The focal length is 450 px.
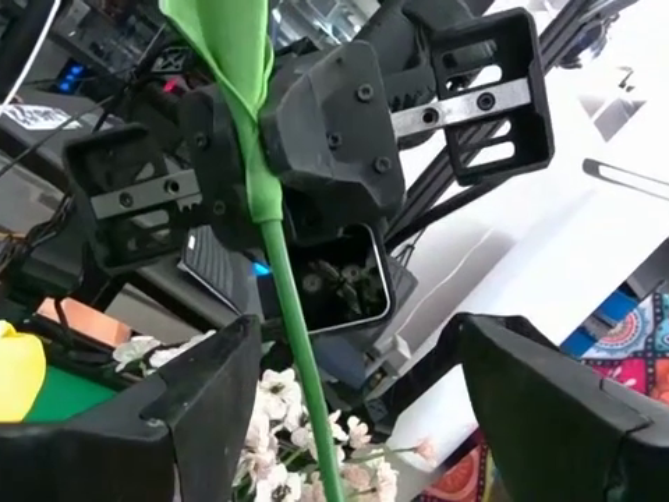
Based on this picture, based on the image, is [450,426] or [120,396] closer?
[120,396]

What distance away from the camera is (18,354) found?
0.180 m

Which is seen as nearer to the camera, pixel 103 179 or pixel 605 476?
pixel 605 476

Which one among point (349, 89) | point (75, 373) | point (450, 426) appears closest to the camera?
point (349, 89)

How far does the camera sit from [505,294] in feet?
9.757

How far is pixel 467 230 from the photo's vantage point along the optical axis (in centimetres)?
328.6

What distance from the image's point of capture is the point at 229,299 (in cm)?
95.4

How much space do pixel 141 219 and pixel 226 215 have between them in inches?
1.98

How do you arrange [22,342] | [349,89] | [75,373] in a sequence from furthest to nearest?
[75,373] → [22,342] → [349,89]

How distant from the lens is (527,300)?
2888 mm

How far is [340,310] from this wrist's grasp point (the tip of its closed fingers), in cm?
8.9

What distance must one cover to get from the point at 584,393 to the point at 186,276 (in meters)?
0.939

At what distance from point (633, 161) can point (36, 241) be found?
339.5 cm

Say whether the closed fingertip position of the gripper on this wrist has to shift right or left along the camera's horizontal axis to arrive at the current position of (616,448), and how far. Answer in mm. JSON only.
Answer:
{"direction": "right", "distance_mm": 31}

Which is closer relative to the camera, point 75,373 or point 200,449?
point 200,449

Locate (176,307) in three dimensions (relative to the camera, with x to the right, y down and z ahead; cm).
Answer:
(-31.6, 11.2, 87.8)

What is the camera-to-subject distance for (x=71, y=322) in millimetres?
651

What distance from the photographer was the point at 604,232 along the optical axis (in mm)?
2911

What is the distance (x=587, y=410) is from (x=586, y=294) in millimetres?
3077

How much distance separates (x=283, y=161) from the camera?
0.355 feet

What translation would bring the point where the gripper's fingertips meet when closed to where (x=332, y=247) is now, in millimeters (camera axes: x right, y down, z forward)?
(-5, -22, 88)

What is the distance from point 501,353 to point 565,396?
17mm

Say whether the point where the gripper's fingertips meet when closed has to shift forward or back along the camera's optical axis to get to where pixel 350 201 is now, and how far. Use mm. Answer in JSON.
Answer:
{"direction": "forward", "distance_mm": 49}

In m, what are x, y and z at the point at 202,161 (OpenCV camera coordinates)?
(-0.048, -0.032, 0.160)

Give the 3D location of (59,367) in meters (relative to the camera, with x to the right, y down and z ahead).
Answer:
(-0.374, 0.158, 0.584)

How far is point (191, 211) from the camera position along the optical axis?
186mm

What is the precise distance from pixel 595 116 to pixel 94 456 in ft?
12.504
